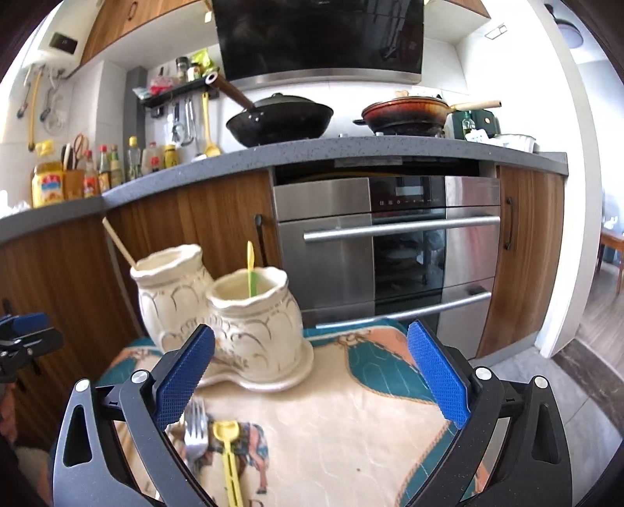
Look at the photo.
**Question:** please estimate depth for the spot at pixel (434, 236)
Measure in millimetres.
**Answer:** Somewhere near 517 millimetres.

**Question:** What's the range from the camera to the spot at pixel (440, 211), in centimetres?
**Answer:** About 49.9 centimetres from the camera.

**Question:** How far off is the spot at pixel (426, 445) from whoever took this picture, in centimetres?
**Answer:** Looks like 13.5 centimetres.

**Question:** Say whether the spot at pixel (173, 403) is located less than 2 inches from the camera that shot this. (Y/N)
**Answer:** N

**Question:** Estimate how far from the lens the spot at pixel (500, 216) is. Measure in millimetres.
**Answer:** Approximately 504 millimetres.

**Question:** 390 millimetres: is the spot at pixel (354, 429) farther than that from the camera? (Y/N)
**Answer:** N

